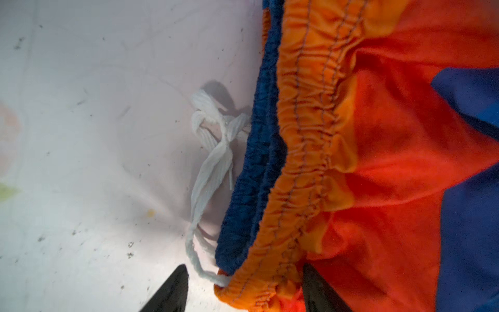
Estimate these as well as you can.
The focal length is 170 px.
After trading the spots of the white drawstring at (213, 161) and the orange gathered waistband at (304, 141), which way would the white drawstring at (213, 161) have moved in the picture, right or left? Answer: Right.
Would shifting the white drawstring at (213, 161) a little to the right in the picture bring it closer to the orange gathered waistband at (304, 141) there? Answer: Yes.
